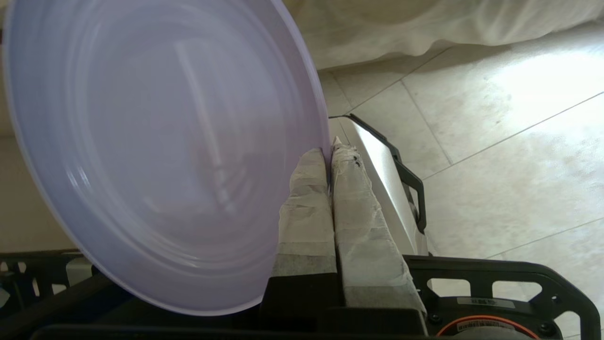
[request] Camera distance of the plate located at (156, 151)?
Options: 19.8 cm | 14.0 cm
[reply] 19.8 cm
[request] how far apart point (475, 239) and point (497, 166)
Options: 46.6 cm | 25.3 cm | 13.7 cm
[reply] 25.3 cm
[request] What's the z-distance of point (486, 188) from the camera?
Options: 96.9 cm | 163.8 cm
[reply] 96.9 cm
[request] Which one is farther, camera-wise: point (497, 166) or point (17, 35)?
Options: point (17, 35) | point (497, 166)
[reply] point (497, 166)
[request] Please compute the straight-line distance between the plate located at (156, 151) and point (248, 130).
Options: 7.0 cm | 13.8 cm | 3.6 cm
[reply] 7.0 cm
